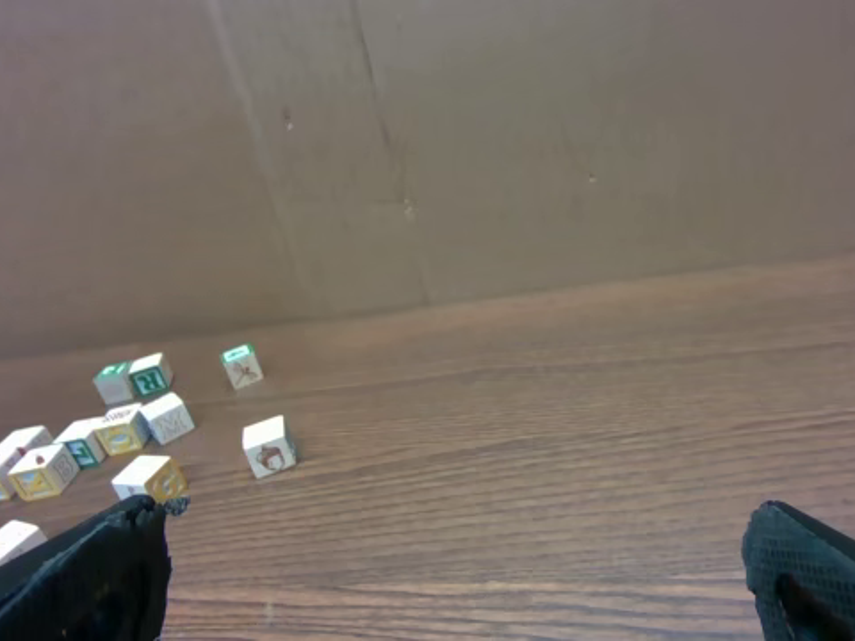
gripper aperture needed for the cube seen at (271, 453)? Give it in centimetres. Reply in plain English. 3.3 cm
